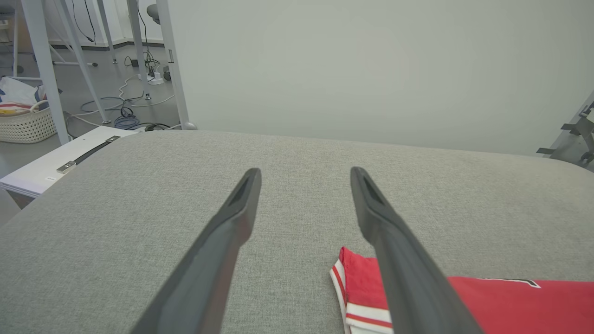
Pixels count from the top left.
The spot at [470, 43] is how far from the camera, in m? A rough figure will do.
0.54m

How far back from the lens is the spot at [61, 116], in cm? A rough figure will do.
84cm

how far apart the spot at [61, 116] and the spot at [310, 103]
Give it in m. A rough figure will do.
0.98m

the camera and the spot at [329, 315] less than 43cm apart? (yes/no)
yes

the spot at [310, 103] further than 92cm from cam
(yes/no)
no

